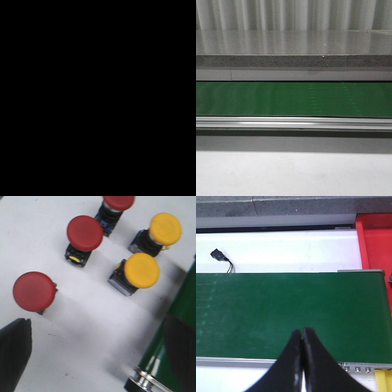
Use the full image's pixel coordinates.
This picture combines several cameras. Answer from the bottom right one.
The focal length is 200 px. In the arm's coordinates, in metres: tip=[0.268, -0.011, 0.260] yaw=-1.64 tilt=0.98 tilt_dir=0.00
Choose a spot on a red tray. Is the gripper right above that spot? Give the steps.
Red tray: pixel (379, 241)
Where the gripper would land: (319, 390)
Error right in the picture: about 0.155 m
Error up in the picture: about 0.300 m
Picture right, in the arm's axes = (cos(yaw), sin(yaw)) = (cos(-1.64), sin(-1.64)) = (-0.069, -0.998)
Picture up, in the arm's axes = (-sin(yaw), cos(yaw)) = (0.998, -0.069)
Move = error right * picture right + error up * picture up = 0.155 * (-0.069, -0.998) + 0.300 * (0.998, -0.069) = (0.289, -0.175) m
Target = tip + move = (0.268, -0.011) + (0.289, -0.175) = (0.557, -0.186) m
Distance to move = sqrt(0.289^2 + (-0.175)^2) = 0.338 m
Lined up (within 0.02 m)? 0.338 >= 0.02, so no
